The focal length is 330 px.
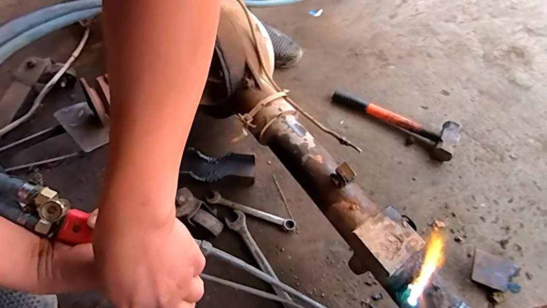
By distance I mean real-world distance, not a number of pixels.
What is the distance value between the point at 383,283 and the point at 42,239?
17.87 inches

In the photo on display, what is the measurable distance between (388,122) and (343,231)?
39.8cm

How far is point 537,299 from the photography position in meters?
0.61

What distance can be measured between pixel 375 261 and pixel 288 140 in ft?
0.81

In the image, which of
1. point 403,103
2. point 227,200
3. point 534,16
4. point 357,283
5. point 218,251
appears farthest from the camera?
point 534,16

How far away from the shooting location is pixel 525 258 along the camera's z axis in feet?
2.18

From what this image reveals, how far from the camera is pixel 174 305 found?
1.058 feet

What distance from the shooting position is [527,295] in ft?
2.04

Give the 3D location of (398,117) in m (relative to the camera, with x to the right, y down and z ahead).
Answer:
(0.308, -0.091, 0.810)

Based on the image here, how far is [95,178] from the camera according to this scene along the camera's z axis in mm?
776

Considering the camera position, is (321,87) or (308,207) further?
(321,87)

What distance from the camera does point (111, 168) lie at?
270 mm

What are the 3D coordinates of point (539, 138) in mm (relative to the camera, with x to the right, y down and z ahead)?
(648, -38, 799)

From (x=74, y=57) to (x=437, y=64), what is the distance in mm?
991

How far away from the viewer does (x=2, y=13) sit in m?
1.00

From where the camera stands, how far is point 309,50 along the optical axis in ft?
3.13

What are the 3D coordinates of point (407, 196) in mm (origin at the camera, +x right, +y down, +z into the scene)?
(302, 95, 738)

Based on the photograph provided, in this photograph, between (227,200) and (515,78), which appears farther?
(515,78)

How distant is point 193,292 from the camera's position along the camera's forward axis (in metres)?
0.34

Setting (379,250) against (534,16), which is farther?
(534,16)

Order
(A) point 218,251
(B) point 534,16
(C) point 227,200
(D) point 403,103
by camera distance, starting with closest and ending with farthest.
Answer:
(A) point 218,251 → (C) point 227,200 → (D) point 403,103 → (B) point 534,16

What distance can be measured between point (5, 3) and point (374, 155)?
3.942 ft

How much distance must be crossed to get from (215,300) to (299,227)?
0.22m
